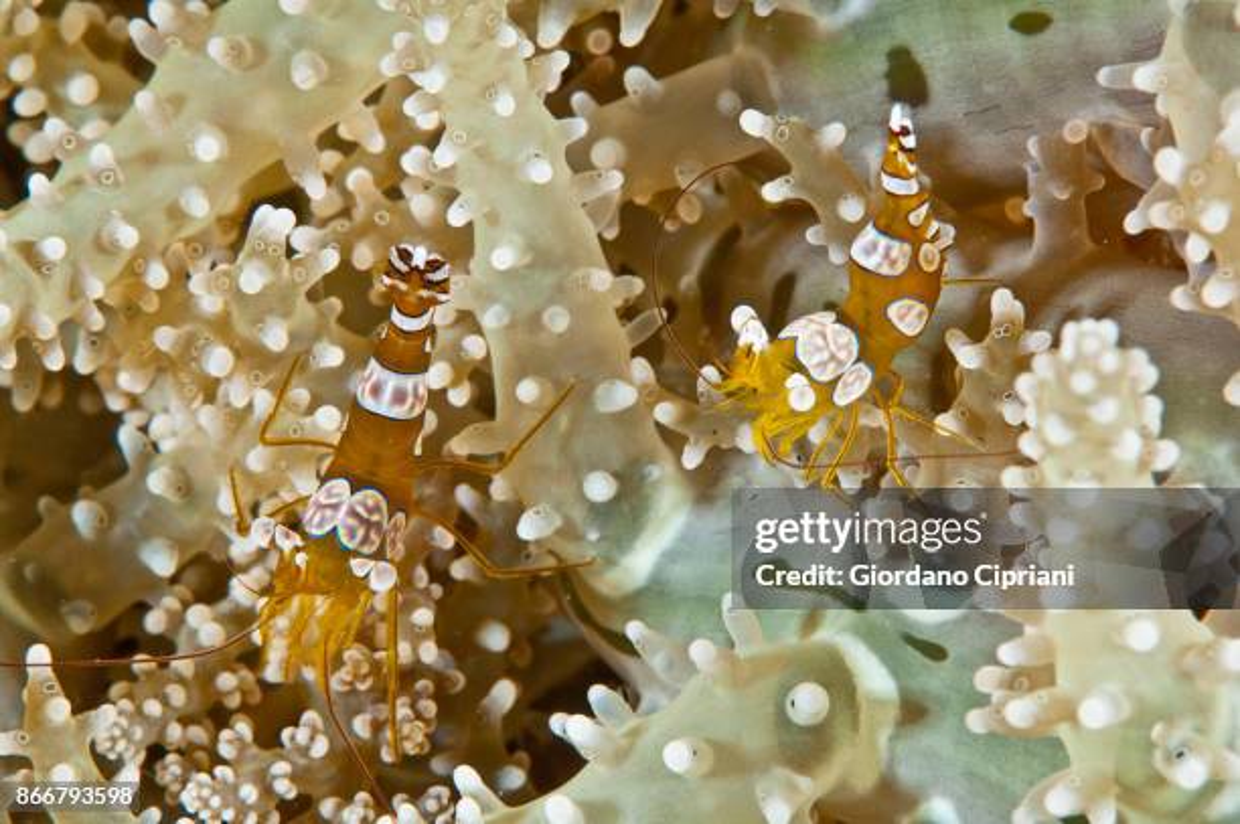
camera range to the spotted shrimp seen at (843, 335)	8.0 centimeters
